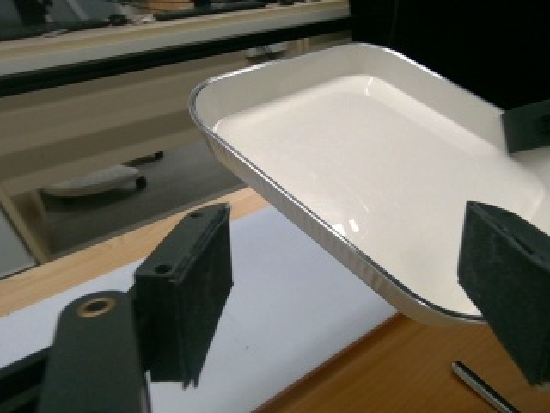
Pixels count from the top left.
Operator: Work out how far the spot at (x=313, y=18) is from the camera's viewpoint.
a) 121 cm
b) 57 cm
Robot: a
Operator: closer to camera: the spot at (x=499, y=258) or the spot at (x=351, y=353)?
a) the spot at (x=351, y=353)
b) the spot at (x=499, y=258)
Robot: b
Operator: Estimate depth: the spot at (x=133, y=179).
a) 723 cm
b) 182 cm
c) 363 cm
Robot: b
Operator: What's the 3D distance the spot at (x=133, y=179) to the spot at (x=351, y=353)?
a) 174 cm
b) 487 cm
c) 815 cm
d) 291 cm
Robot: a
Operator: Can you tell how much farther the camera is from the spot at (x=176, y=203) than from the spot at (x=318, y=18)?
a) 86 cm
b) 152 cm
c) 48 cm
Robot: c
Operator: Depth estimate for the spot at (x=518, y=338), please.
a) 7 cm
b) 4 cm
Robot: a
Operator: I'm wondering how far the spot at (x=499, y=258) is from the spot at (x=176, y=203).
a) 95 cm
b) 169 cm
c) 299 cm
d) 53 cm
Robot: b
